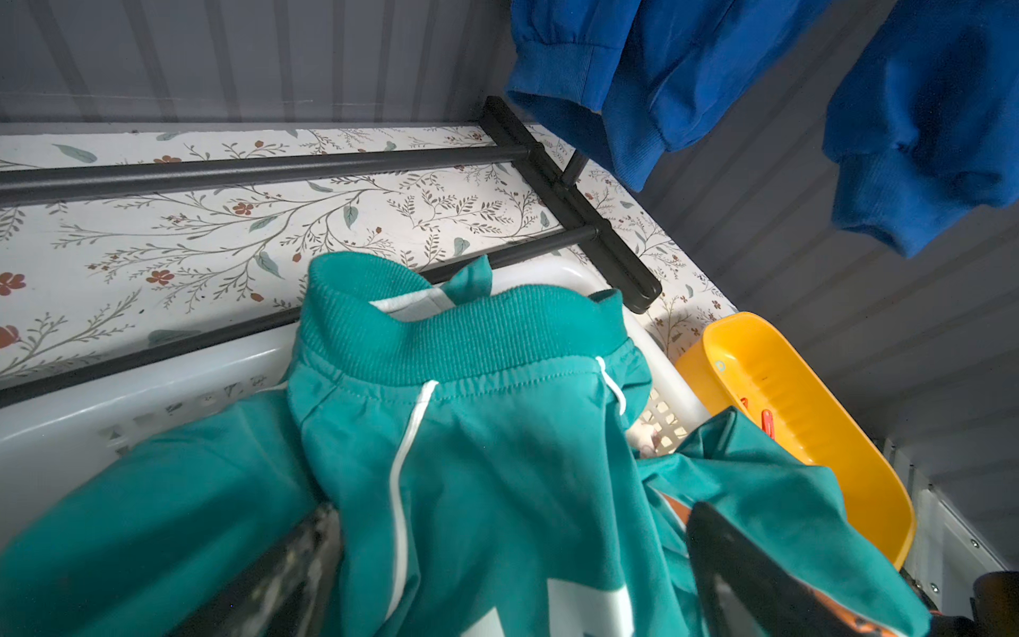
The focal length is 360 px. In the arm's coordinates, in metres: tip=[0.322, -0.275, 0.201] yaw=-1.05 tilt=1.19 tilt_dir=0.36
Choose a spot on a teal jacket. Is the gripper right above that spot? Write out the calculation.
Teal jacket: pixel (497, 441)
Going straight down, the gripper lands at: (401, 586)
Offset right in the image ≈ 0.006 m
Offset up in the image ≈ 0.030 m
Image right, in the arm's axes = (cos(yaw), sin(yaw)) = (cos(-1.05), sin(-1.05)) = (0.498, -0.867)
Image up, in the arm's axes = (-sin(yaw), cos(yaw)) = (0.867, 0.498)
Move = offset right × image right + offset up × image up = 0.006 × (0.498, -0.867) + 0.030 × (0.867, 0.498) = (0.029, 0.010) m
Goal = tip + move = (0.322, -0.275) + (0.029, 0.010) = (0.351, -0.265) m
Distance to move = √(0.029² + 0.010²) = 0.031 m
Lined up (within 0.02 m)? 0.031 ≥ 0.02, so no
